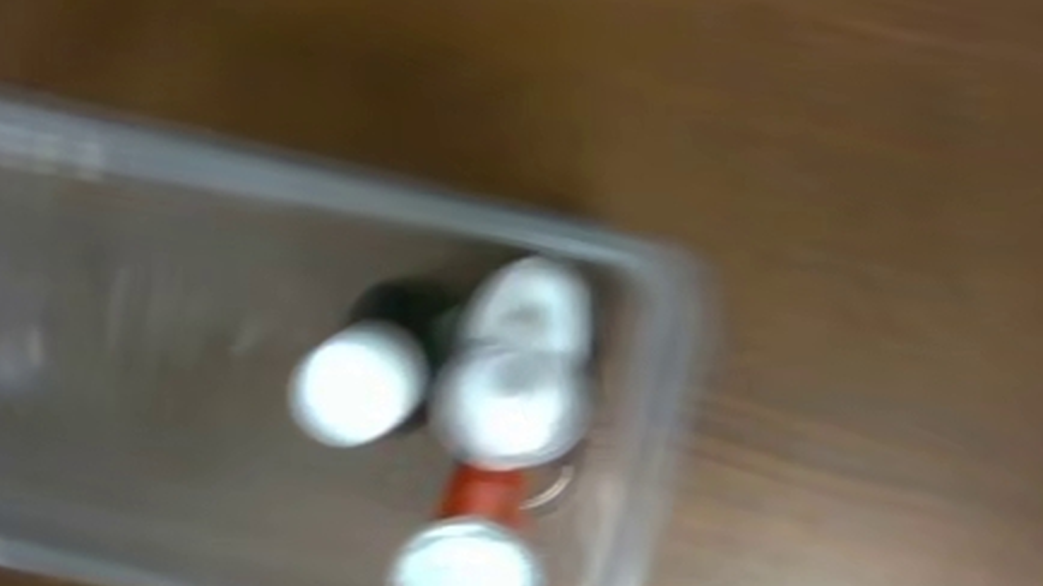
Q: Is the width of the white cap @ (361, 378) above 2 centimeters? Answer yes or no.
A: yes
Q: What's the camera's distance to the white cap @ (361, 378)?
A: approx. 20.7 centimeters
